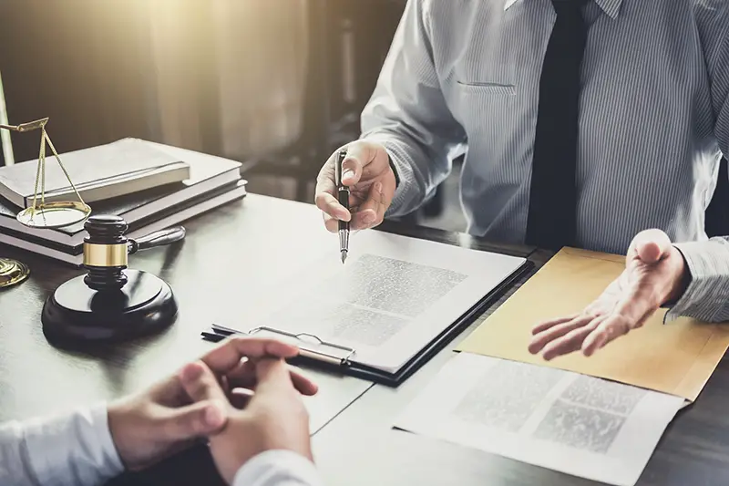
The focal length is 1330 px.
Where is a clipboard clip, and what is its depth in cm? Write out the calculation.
Pixel: (303, 351)
Endpoints: (214, 324), (353, 355)
Size in the image = sqrt((353 - 214)^2 + (355 - 324)^2) = 142 px
Actual size: about 14.0 cm
Distance = focal length * actual size / size in the image = 1330 * 14.0 / 142 = 131.1 cm
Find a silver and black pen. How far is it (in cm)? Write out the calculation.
Pixel: (343, 202)
Endpoints: (340, 150), (343, 262)
Size in the image = sqrt((343 - 340)^2 + (262 - 150)^2) = 112 px
Actual size: about 12.9 cm
Distance = focal length * actual size / size in the image = 1330 * 12.9 / 112 = 153.2 cm
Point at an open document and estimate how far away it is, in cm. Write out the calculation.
Pixel: (380, 296)
Endpoints: (246, 321), (525, 263)
Size in the image = sqrt((525 - 246)^2 + (321 - 263)^2) = 285 px
Actual size: about 30.9 cm
Distance = focal length * actual size / size in the image = 1330 * 30.9 / 285 = 144.2 cm
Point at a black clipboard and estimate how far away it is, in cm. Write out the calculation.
Pixel: (365, 371)
Endpoints: (204, 338), (532, 267)
Size in the image = sqrt((532 - 204)^2 + (338 - 267)^2) = 336 px
Actual size: about 33.3 cm
Distance = focal length * actual size / size in the image = 1330 * 33.3 / 336 = 131.8 cm
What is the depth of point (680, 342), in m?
1.34
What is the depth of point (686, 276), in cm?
139.5
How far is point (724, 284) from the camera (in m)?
1.40
